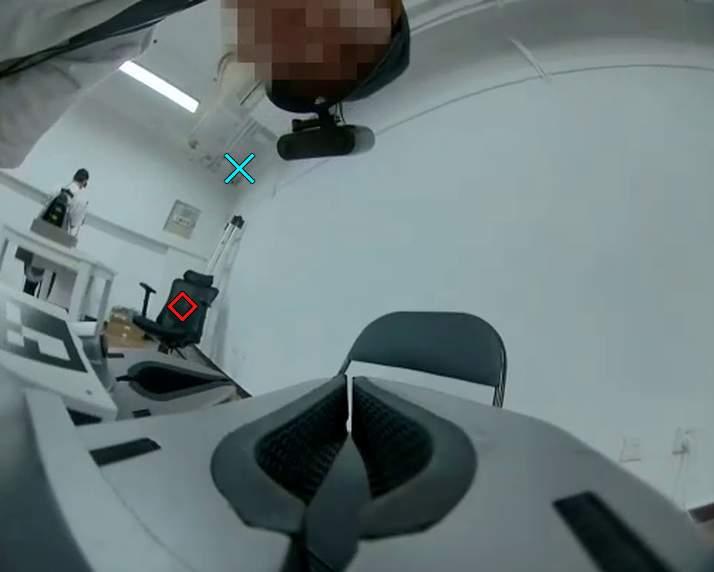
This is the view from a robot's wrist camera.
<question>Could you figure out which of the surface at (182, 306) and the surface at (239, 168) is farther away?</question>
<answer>the surface at (239, 168)</answer>
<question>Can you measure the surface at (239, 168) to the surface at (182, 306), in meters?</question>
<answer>2.63 m</answer>
